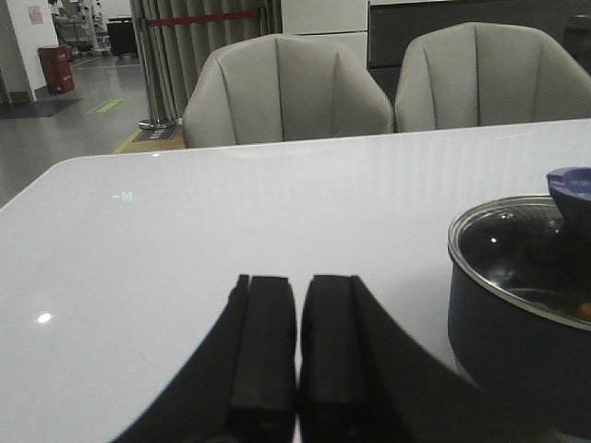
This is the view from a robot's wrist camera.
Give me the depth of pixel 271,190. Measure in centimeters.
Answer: 65.3 cm.
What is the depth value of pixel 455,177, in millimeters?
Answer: 660 mm.
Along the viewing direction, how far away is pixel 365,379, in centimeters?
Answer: 8.2 cm.
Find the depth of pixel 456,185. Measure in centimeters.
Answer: 63.6 cm.
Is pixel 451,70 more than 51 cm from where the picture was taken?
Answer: Yes.
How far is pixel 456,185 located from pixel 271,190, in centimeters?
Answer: 26.2 cm.
